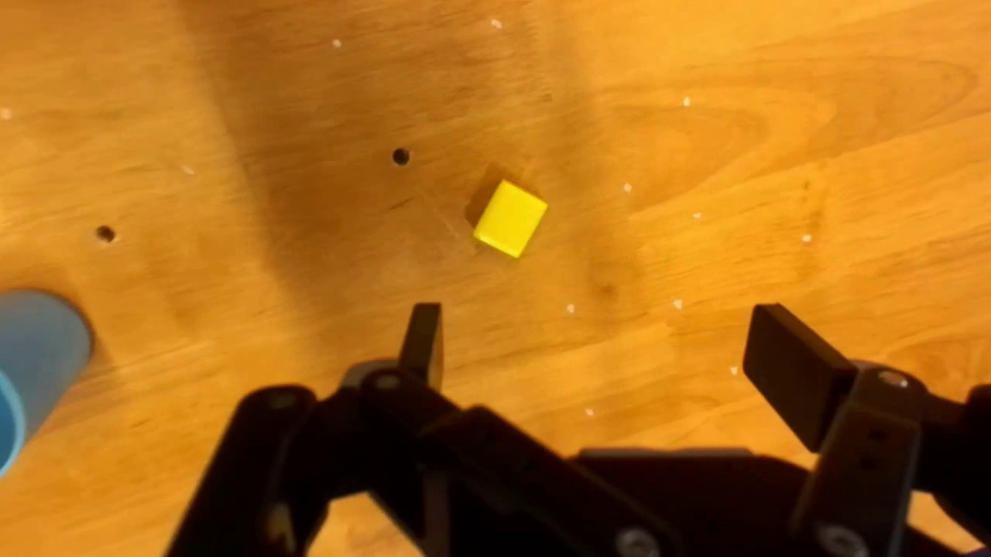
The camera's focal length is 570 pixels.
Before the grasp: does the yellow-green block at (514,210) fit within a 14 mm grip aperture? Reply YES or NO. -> NO
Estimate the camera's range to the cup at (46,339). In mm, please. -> around 275 mm
